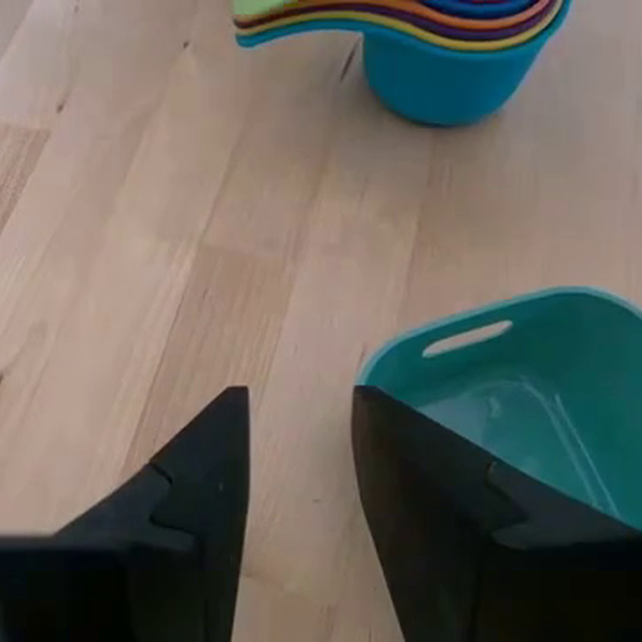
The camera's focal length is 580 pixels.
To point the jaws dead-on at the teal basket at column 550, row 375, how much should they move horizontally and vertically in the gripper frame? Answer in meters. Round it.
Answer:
The gripper should go 0.10 meters right and 0.04 meters down.
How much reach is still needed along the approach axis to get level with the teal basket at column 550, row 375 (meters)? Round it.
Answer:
I'd say 0.11 meters.
